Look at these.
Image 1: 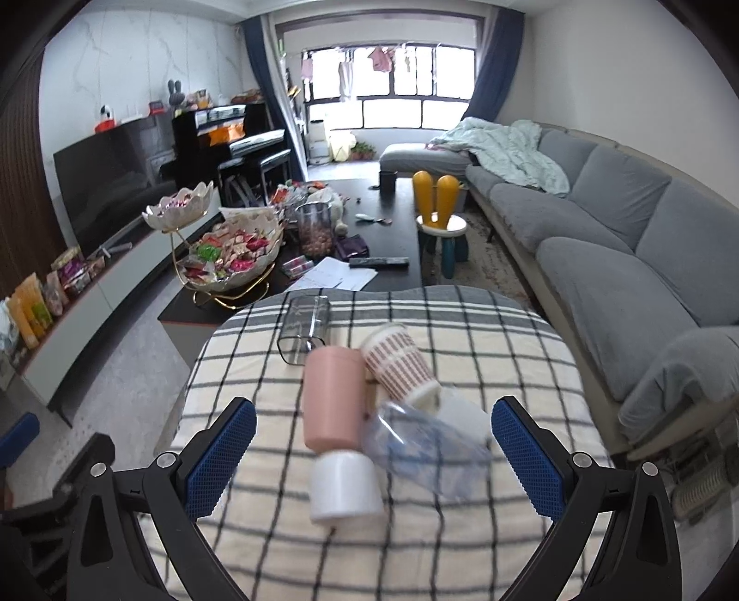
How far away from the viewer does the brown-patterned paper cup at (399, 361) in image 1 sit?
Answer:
0.317 metres
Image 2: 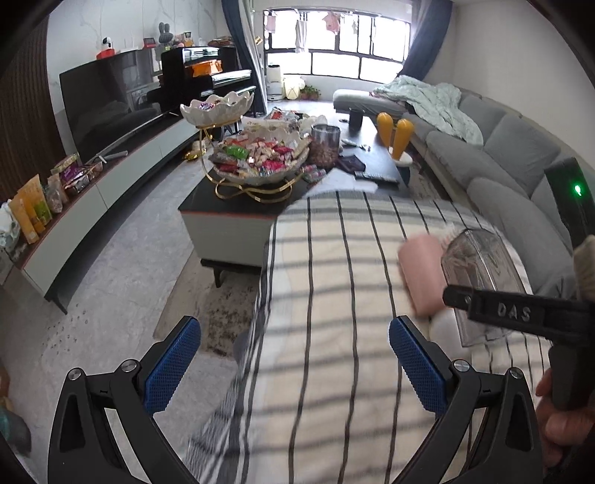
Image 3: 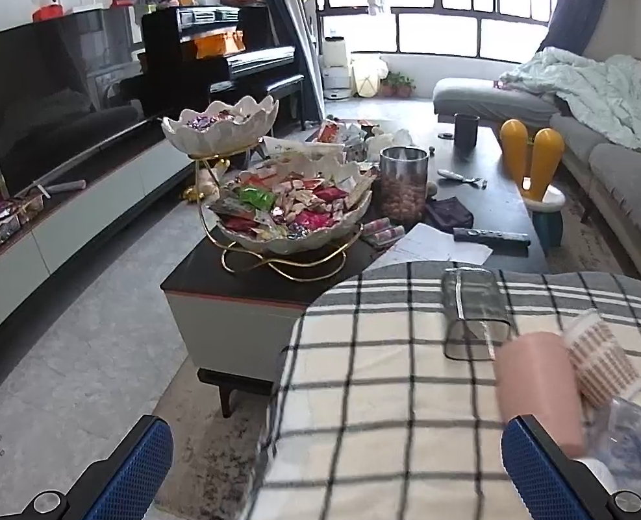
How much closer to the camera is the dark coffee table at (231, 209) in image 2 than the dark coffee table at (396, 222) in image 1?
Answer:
0.400 metres
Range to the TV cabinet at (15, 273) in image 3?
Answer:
1.077 metres
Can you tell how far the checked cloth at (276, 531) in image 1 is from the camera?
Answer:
0.219 metres
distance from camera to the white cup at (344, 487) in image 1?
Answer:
0.209 metres
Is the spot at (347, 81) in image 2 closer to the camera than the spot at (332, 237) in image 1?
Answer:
no
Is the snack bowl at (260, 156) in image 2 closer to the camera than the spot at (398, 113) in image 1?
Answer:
yes
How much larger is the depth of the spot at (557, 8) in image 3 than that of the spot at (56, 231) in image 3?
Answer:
1.051 metres
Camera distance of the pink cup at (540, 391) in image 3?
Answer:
0.269 metres
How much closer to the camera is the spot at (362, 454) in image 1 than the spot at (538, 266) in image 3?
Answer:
0.401 metres
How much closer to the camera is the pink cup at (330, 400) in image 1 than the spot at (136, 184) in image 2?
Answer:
0.962 metres
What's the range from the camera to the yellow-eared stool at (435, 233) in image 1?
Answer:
1.290 metres
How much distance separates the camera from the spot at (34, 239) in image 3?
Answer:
1.149 metres
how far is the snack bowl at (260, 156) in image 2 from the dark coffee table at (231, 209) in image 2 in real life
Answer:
0.170 metres
